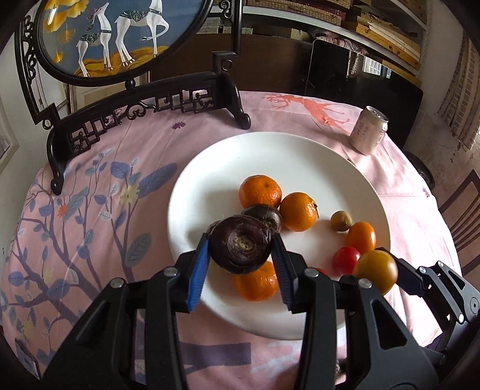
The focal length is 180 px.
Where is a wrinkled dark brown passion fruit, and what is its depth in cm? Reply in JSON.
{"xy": [239, 243], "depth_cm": 11.2}
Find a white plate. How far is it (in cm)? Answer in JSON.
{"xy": [300, 164], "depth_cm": 25.5}
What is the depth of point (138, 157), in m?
0.26
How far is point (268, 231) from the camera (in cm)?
11.8
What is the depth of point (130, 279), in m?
0.15
